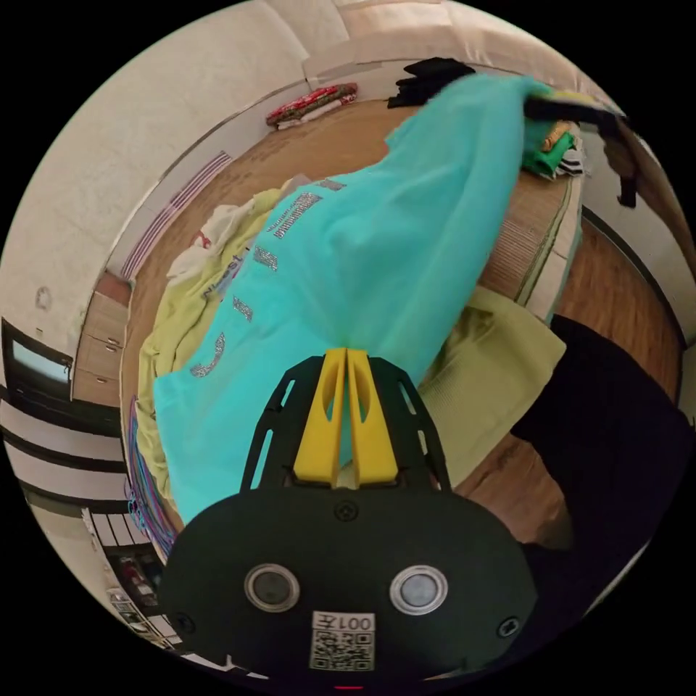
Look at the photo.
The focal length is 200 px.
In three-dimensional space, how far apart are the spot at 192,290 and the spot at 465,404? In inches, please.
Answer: Somewhere around 23 in.
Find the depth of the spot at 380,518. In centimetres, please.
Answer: Roughly 4 cm from the viewpoint.
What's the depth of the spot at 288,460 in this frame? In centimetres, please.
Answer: I'd estimate 6 cm.
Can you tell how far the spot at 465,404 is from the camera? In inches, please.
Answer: 6 in from the camera.
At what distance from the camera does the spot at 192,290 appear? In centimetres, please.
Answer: Roughly 40 cm.
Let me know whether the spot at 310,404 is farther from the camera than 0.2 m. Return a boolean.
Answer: False
